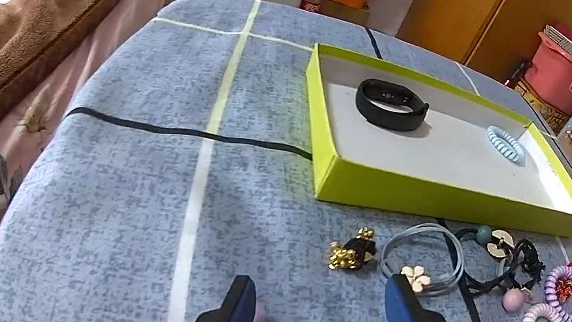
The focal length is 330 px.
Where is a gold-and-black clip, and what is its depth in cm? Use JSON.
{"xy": [352, 250], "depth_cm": 16.3}
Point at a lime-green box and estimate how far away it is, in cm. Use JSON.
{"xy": [441, 199], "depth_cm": 19.4}
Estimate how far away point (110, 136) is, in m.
0.16
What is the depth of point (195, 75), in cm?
22.9
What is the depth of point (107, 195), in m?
0.14
